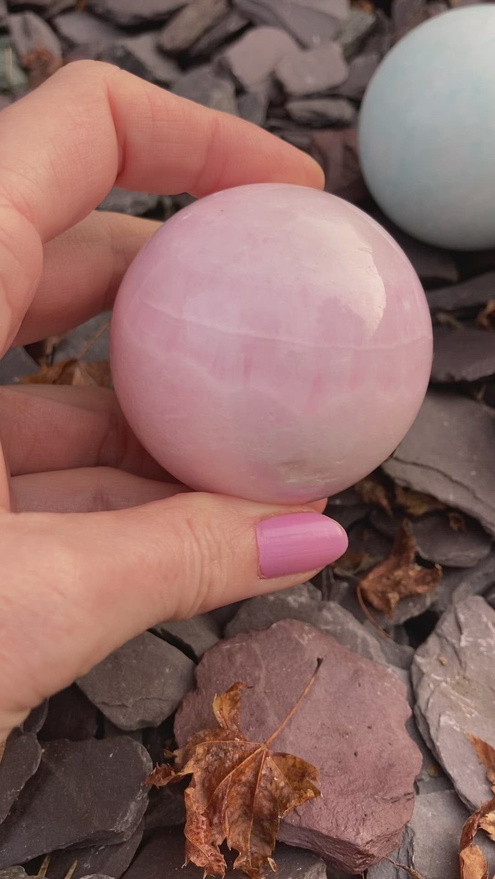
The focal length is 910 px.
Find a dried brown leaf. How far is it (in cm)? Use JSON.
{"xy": [398, 575], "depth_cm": 22.6}
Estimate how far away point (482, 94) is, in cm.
23.3
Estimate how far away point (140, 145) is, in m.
0.209
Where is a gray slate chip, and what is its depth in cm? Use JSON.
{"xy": [440, 539], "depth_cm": 23.2}
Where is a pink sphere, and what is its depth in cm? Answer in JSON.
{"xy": [270, 344], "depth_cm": 16.4}
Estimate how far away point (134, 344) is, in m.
0.176
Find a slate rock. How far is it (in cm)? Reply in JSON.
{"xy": [338, 732], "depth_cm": 19.4}
